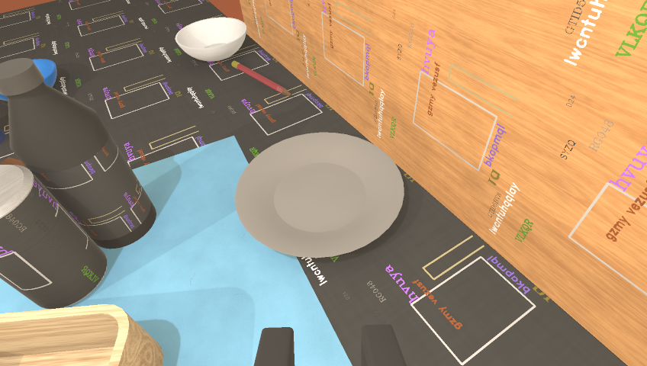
Please tell me the depth of the can located at 43,244 as seen from the camera. Give it in centimetres. Leave out the unit. 28.3
How much distance lies between the bottle located at 74,158 and the can located at 43,244, point to point? Give it in centimetres. Leave out the unit. 7.0
Depth reading at the bowl located at 211,38? Give it in centimetres. Leave out the unit. 66.7
The plate located at 319,194 and the bottle located at 74,158: which is further from the camera? plate
